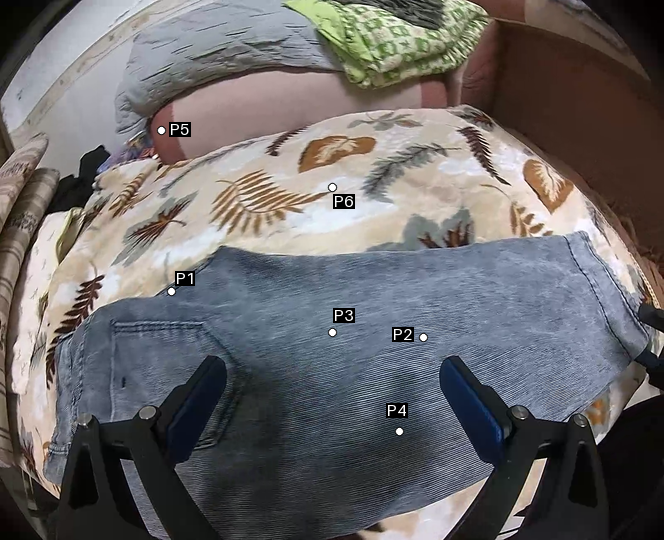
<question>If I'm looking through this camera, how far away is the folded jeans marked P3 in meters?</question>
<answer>0.179</answer>
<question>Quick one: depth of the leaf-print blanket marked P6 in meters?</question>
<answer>0.311</answer>
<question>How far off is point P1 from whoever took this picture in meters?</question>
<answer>0.218</answer>
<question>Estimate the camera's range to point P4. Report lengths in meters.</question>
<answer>0.131</answer>
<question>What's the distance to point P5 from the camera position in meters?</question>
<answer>0.455</answer>
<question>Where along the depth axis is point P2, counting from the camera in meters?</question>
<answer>0.167</answer>
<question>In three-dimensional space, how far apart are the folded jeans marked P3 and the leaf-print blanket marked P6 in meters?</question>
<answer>0.207</answer>
